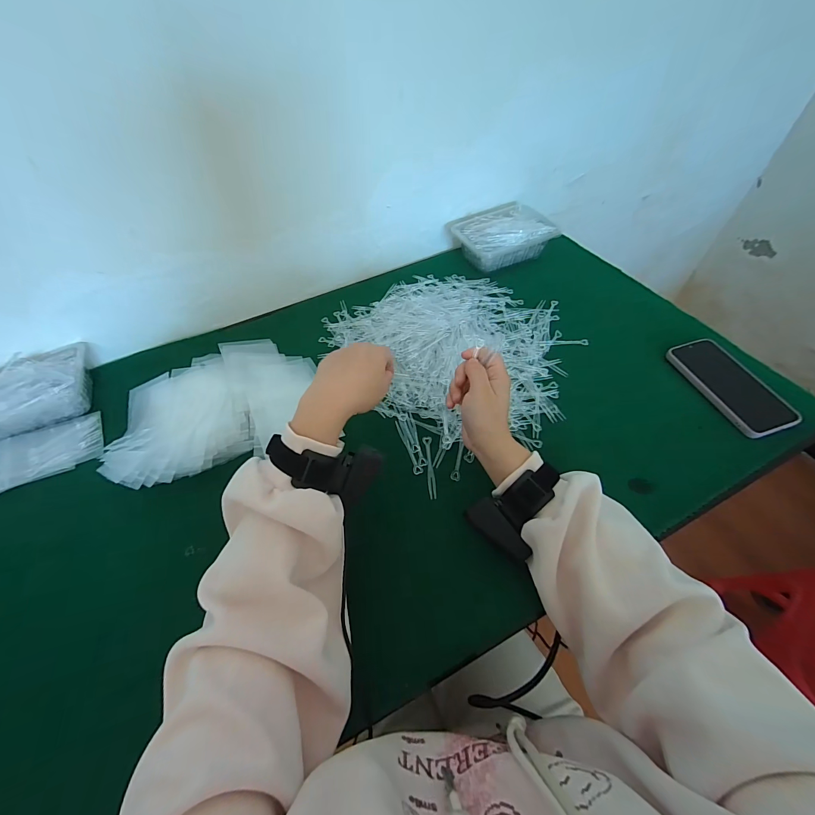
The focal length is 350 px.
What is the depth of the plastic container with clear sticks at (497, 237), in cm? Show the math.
Edges: (463, 252), (553, 223)
Physical size ≈ 18.8 cm
Size in pixels = sqrt((553 - 463)^2 + (252 - 223)^2) = 95 px
Depth = focal length * physical size / size in pixels = 350 * 18.8 / 95 = 69.3 cm
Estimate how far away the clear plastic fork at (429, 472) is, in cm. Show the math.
Edges: (427, 436), (433, 499)
Physical size ≈ 8.2 cm
Size in pixels = sqrt((433 - 427)^2 + (499 - 436)^2) = 63 px
Depth = focal length * physical size / size in pixels = 350 * 8.2 / 63 = 45.6 cm
